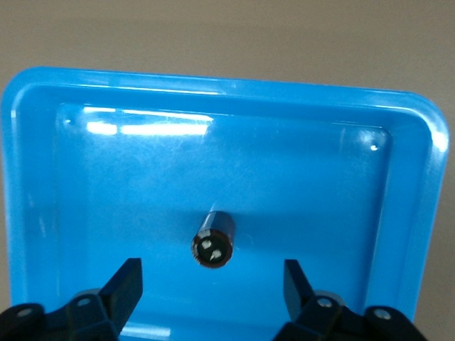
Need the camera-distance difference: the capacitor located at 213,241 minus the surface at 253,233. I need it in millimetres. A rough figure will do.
-46
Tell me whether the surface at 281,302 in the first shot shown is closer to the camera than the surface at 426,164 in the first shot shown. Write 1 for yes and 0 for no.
0
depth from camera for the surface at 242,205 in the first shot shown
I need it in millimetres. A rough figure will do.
237
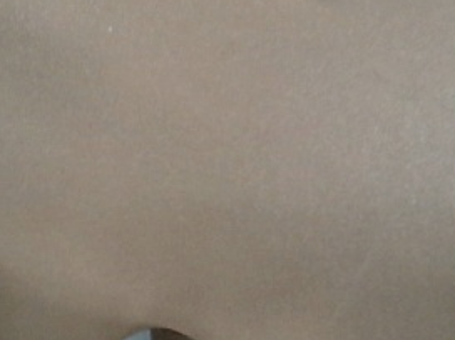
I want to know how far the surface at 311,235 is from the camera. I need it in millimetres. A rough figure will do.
184
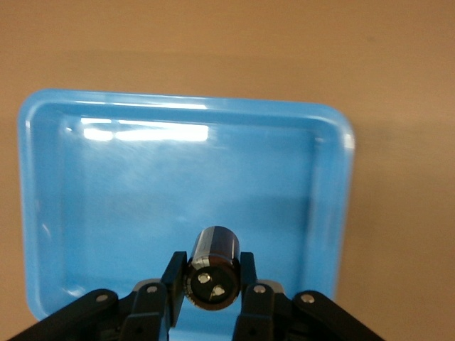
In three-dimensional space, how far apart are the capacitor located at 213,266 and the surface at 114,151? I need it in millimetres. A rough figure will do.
214
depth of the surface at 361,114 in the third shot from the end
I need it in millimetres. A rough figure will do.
201
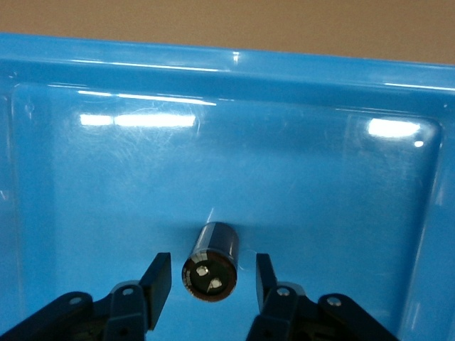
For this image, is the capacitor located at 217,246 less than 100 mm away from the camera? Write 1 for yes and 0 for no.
0
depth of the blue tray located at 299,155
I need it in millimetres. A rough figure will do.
179
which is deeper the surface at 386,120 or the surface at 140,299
surface at 386,120
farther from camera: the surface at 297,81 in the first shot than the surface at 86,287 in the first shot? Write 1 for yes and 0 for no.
0
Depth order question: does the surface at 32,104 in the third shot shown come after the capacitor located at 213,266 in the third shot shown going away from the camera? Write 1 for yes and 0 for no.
1
